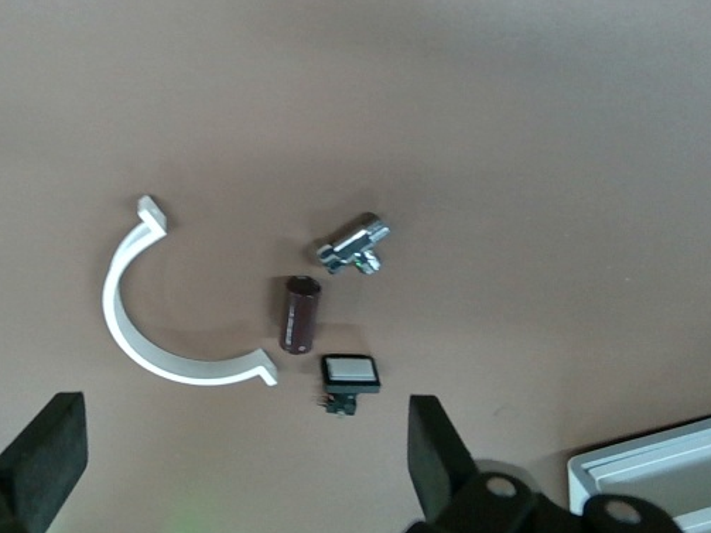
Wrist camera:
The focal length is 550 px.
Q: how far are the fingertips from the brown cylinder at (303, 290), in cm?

28.2

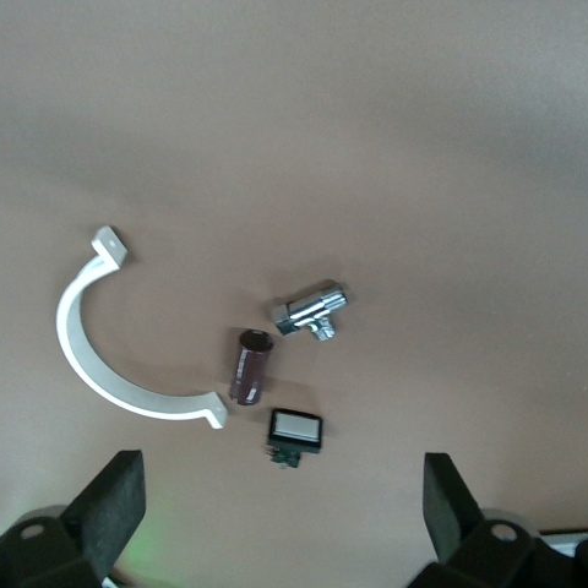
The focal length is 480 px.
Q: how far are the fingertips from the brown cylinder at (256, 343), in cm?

23.0

